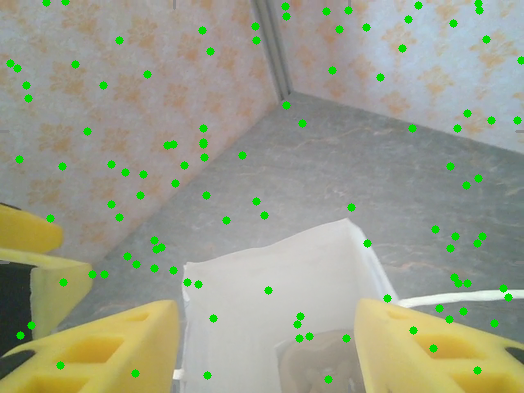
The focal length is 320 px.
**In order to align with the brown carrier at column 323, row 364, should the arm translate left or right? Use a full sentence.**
The lateral correction needed for the brown carrier at column 323, row 364 is to the right.

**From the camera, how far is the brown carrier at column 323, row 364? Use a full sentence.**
Along the camera's viewing axis, the brown carrier at column 323, row 364 is 0.375 meters out.

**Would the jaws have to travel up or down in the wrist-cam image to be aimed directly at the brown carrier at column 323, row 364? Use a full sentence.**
For the jaws to point directly at the brown carrier at column 323, row 364, the camera frame direction is down.

